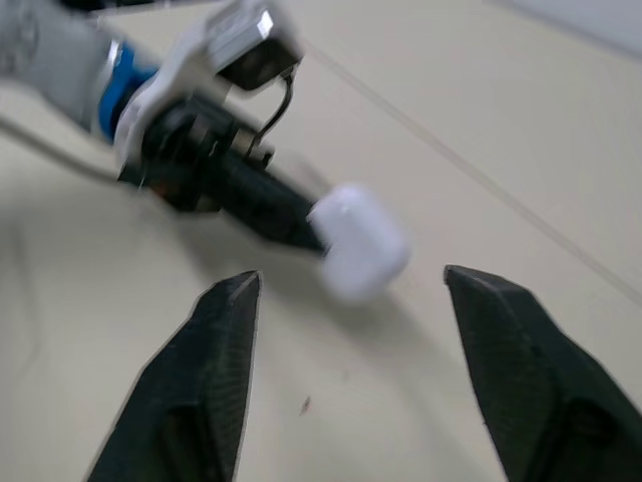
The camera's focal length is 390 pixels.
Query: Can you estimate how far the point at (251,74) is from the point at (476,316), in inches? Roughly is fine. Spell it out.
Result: seven inches
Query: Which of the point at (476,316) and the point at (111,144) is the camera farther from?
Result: the point at (111,144)
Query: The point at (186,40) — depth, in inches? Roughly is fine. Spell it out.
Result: eight inches
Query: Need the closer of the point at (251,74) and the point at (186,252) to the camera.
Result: the point at (251,74)
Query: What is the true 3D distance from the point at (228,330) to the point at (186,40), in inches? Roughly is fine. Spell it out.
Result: seven inches
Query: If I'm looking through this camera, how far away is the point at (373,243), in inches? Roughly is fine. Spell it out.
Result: seven inches
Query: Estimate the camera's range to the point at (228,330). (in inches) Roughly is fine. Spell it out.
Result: three inches
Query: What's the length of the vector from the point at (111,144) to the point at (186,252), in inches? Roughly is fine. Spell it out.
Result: three inches
